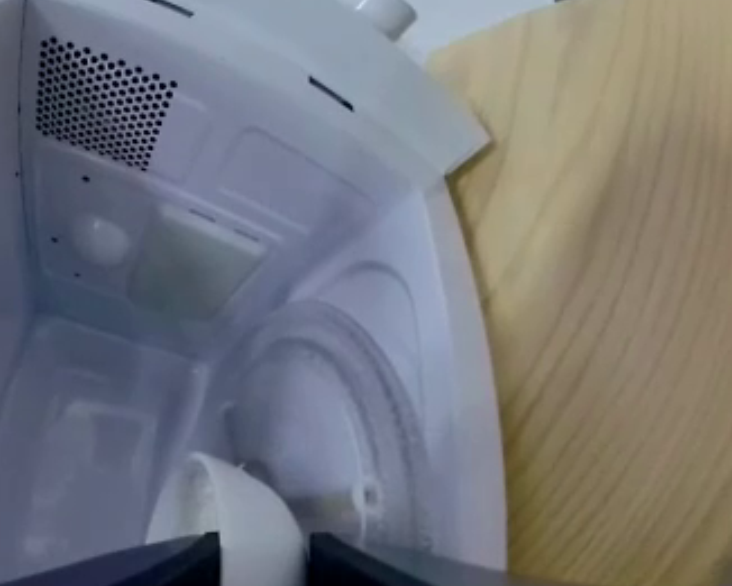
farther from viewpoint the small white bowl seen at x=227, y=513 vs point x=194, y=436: point x=194, y=436
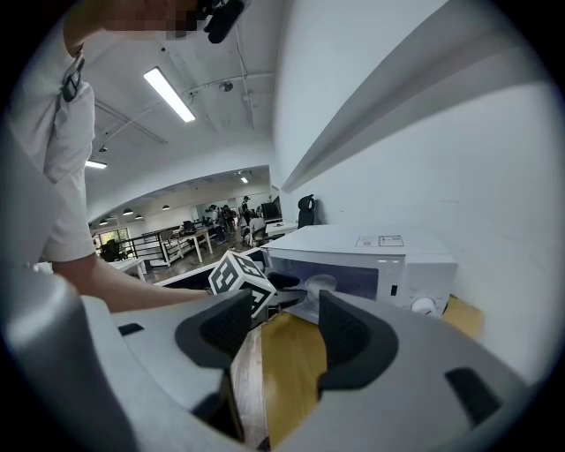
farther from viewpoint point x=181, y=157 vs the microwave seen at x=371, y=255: point x=181, y=157
